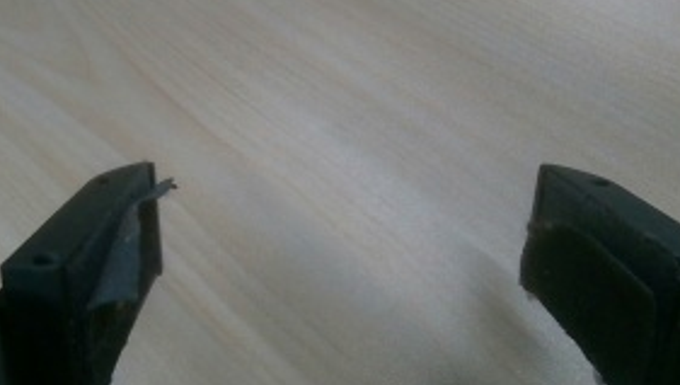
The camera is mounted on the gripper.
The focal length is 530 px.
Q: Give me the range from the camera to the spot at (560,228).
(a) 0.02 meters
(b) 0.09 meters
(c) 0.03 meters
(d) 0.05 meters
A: (b)
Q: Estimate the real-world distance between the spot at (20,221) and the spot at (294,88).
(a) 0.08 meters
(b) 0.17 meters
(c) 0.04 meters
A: (a)
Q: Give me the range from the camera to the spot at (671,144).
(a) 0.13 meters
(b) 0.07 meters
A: (a)
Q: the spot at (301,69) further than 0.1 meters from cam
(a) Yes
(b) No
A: (a)
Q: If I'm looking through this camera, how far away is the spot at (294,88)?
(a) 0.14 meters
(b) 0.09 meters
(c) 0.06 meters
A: (a)
